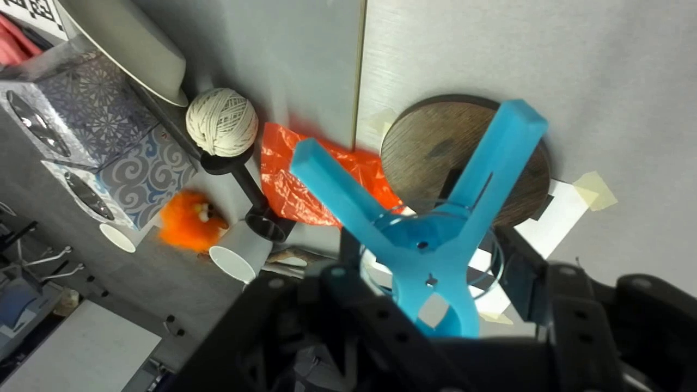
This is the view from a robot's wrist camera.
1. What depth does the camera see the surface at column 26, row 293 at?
459.8 centimeters.
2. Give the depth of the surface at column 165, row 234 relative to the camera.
68.5 centimeters.
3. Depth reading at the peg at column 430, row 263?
16.7 centimeters.
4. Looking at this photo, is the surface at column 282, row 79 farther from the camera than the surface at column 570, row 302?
Yes.
